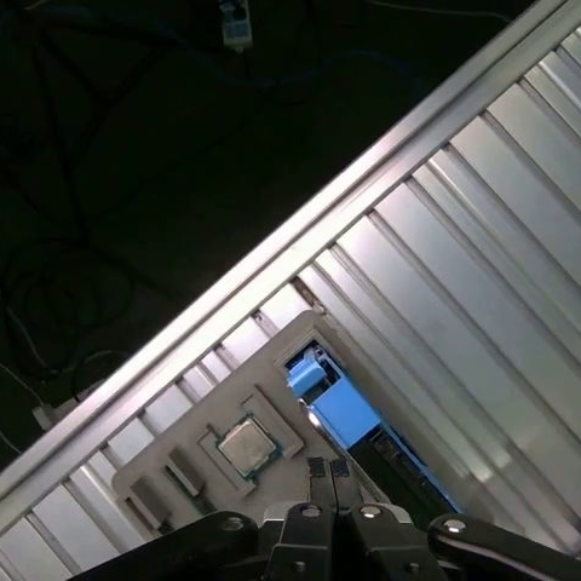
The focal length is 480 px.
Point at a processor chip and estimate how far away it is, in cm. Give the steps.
Location: (246, 447)
Edges: (231, 428), (263, 465)
Apparent size = √((263 - 231)² + (465 - 428)²) = 49 px
Physical size ≈ 3.6 cm
Distance from the camera = focal length × physical size / apparent size = 480 × 3.6 / 49 = 35.3 cm
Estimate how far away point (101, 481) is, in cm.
37.3
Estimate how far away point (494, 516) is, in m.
0.37
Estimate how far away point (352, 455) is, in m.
0.22
